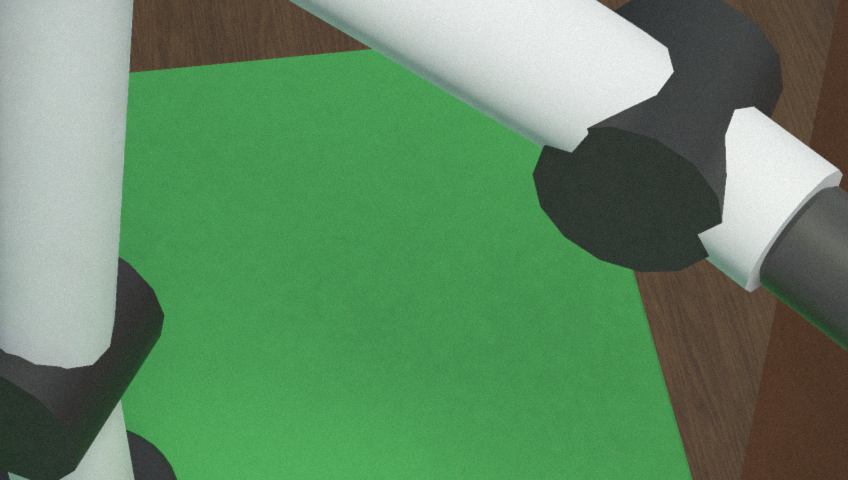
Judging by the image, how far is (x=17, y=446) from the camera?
0.97 meters

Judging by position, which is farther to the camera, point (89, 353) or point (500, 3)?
point (89, 353)

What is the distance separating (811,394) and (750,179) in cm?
78.2

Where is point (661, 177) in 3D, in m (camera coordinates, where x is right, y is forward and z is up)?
(0.093, 0.816, 0.025)

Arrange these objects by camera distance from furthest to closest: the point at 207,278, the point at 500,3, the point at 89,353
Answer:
the point at 207,278
the point at 89,353
the point at 500,3

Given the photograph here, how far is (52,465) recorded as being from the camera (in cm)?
96.7

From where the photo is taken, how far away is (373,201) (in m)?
1.26

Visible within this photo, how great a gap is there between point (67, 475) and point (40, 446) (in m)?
0.05

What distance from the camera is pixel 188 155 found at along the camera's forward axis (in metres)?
1.29

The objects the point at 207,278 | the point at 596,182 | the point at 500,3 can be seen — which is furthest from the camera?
the point at 207,278

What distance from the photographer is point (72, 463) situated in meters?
0.96

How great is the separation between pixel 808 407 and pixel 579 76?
837 millimetres

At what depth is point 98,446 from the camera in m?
1.00

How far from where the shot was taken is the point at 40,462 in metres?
0.97

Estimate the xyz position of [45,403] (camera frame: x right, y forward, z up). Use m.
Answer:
(-0.170, 0.930, -0.073)

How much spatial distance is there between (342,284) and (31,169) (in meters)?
0.41

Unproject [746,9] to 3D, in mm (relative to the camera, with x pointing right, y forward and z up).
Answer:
(400, 2571, 286)

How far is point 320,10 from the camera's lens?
765mm

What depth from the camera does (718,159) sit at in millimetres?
816

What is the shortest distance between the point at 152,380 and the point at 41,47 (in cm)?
42.6

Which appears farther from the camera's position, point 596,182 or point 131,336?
point 131,336

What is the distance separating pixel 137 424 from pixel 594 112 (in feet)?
1.44

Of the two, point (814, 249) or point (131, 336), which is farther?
point (131, 336)
